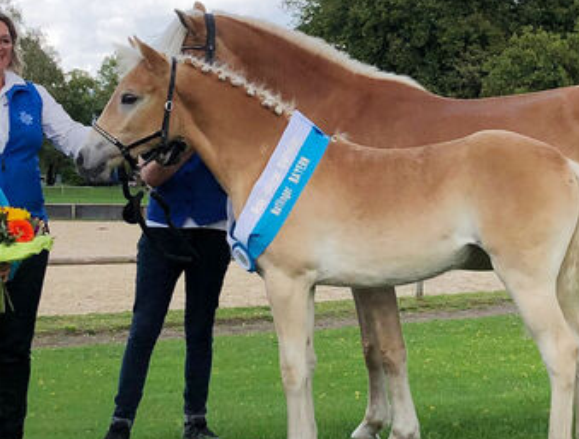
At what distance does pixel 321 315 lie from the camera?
1597cm

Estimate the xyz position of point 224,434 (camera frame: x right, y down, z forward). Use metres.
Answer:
(-0.45, 1.51, 6.13)

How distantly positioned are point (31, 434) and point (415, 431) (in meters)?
3.69

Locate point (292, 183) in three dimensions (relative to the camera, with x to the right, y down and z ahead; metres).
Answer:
(0.02, -0.18, 4.31)

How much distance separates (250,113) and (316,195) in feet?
2.00

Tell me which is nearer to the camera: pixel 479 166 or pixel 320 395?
pixel 479 166

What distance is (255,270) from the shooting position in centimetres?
454

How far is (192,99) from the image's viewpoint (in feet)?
14.9

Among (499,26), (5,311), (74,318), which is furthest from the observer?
(499,26)

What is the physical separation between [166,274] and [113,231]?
29.9m

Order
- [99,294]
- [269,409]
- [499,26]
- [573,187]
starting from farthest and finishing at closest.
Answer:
[499,26], [99,294], [269,409], [573,187]

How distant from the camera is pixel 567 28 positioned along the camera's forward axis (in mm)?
40392

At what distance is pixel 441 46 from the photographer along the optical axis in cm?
3806

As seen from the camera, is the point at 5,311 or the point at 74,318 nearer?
the point at 5,311

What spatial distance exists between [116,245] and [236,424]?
21983 mm

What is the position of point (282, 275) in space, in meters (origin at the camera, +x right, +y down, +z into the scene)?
(-0.03, 0.28, 4.32)

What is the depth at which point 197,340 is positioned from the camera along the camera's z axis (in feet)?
19.2

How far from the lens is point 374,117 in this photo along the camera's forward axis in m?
5.15

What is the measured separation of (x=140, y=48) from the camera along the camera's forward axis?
4.46 meters

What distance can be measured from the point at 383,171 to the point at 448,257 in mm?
529

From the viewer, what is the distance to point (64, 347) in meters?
12.6

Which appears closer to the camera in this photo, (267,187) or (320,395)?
(267,187)

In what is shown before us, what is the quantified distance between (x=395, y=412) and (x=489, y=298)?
13390 mm
